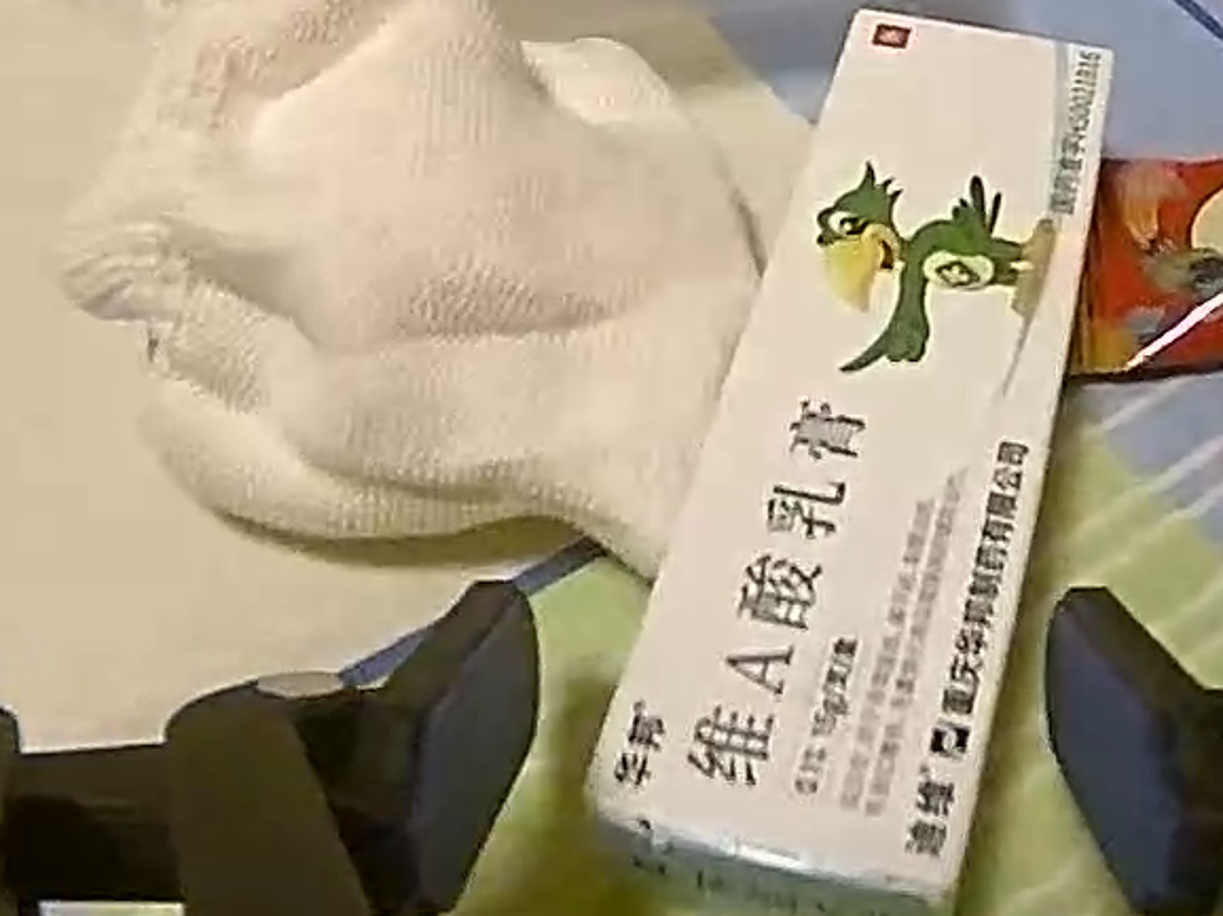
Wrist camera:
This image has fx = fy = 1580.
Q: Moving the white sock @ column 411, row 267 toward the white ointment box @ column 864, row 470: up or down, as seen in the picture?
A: down
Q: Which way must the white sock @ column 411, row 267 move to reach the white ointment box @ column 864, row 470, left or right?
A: right
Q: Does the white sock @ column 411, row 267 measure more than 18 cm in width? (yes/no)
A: no
